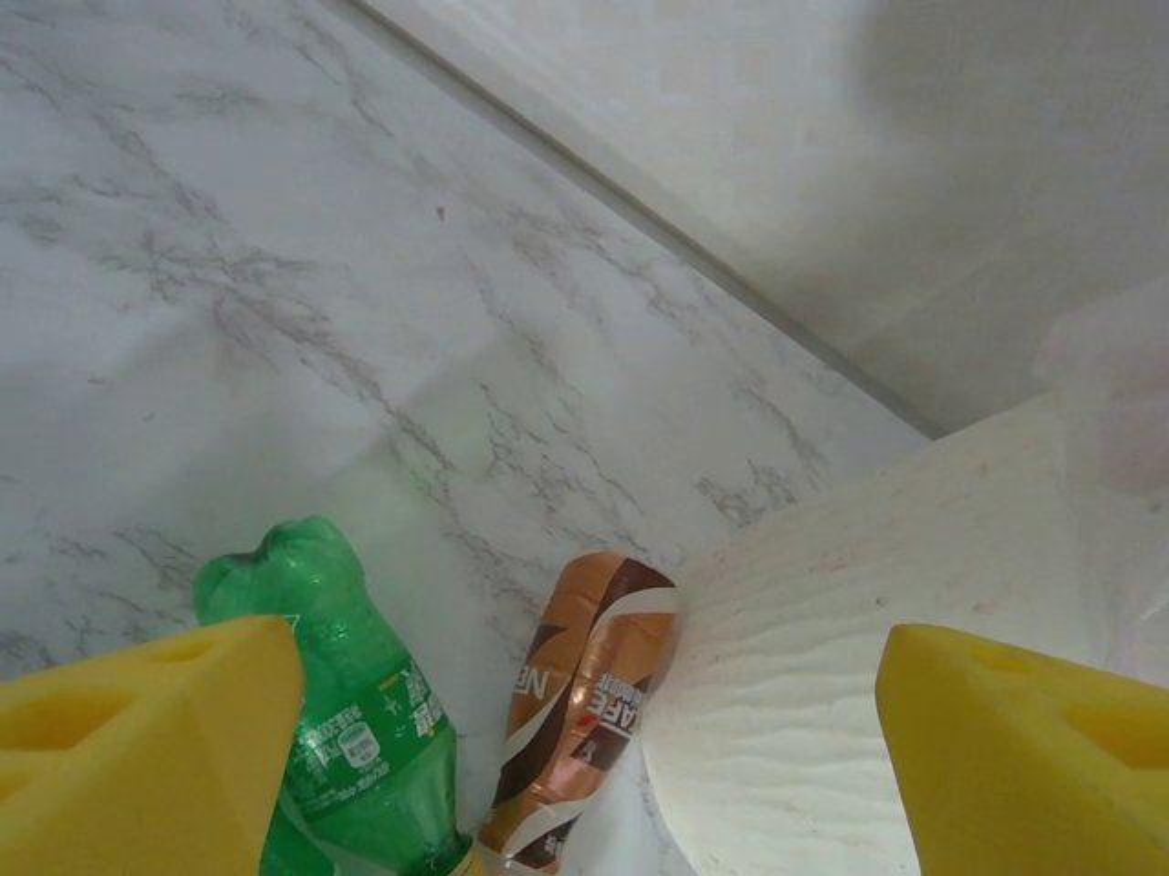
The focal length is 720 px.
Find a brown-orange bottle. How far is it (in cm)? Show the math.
Location: (589, 701)
Edges: (513, 697), (627, 742)
Apparent span = √((627 - 513)² + (742 - 697)²) = 123 px
Real span ≈ 5.4 cm
Depth = focal length × real span / apparent span = 720 × 5.4 / 123 = 31.6 cm
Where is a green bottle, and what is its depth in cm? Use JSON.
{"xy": [349, 732], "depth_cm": 24.8}
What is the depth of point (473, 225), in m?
0.436
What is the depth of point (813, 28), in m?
0.408
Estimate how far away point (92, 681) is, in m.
0.073
